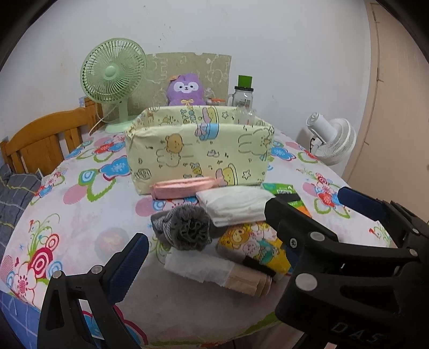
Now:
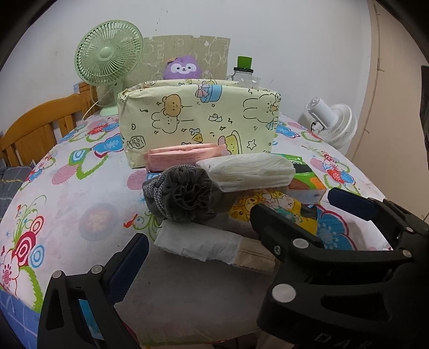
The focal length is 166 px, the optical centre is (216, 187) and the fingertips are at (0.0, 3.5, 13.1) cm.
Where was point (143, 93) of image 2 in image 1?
[148, 132]
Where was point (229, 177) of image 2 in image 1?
[222, 214]
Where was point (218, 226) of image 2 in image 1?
[214, 254]
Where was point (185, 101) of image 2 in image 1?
[185, 140]
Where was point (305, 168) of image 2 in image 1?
[295, 197]
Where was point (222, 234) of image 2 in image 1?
[218, 261]
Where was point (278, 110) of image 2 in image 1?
[272, 139]
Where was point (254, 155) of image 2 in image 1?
[245, 190]
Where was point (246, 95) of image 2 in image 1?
[241, 132]
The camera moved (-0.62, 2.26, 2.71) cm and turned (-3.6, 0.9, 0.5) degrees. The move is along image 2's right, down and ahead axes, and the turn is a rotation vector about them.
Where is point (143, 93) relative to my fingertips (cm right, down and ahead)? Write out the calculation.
Match in image 1: (148, 132)
Lens distortion: too large to triangulate
Estimated depth ~ 13.3 cm
Right of the camera ~ -7.2 cm
Down from the camera ~ -9.4 cm
From the fingertips = (right, down, depth) - fingertips = (-7.2, -9.4, 13.3) - (0.0, 3.5, 13.1) = (-7.2, -12.9, 0.2) cm
Would closing now pinch that exact spot? no
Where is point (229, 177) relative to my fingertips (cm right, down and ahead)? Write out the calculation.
Match in image 1: (222, 214)
Lens distortion: small
With the camera's turn undone = (222, 214) rotated by (3.6, -0.9, -0.5) degrees = (220, 203)
Disparity in y = 203 - 177 = 26 px
Pixels from centre = 203 - 187 = 16 px
Depth = (focal length * move down - pixels from centre * move ahead) / disparity = (166 * 2.26 - 16 * 2.71) / 26 = (375.16 - 43.36) / 26 = 331.8 / 26 = 12.8 cm
Right of the camera = (x - centre x) * depth / focal length = (229 - 216) * 12.8 / 166 = 1.0 cm
Down from the camera = (y - centre y) * depth / focal length = (177 - 187) * 12.8 / 166 = -0.8 cm
From the fingertips = (right, down, depth) - fingertips = (1.0, -0.8, 12.8) - (0.0, 3.5, 13.1) = (1.0, -4.3, -0.3) cm
Would closing now pinch that exact spot? no
